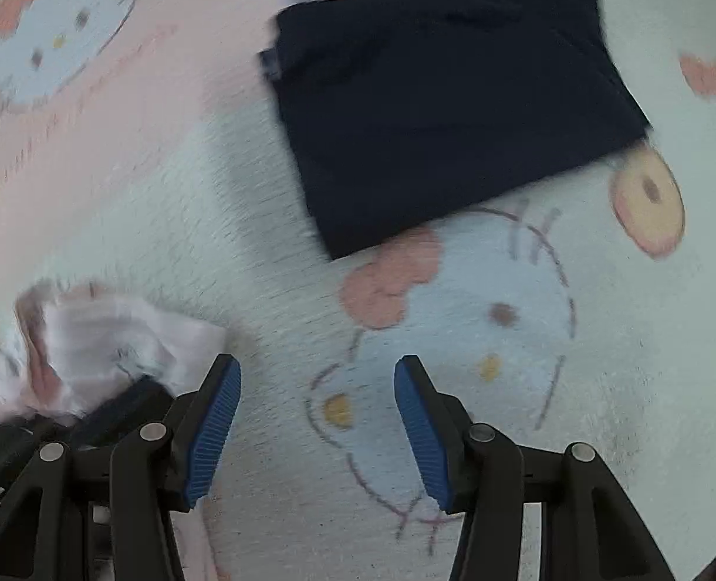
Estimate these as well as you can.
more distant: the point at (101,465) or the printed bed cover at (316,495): the printed bed cover at (316,495)
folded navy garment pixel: (445,94)
